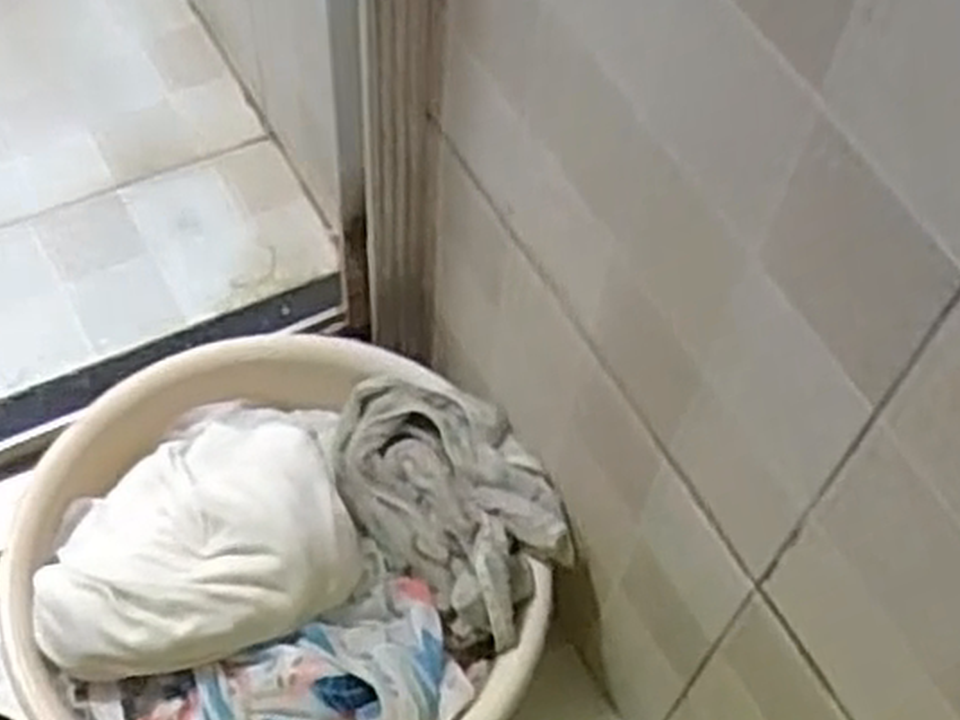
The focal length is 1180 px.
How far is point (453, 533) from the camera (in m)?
0.702
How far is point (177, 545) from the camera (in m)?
0.644
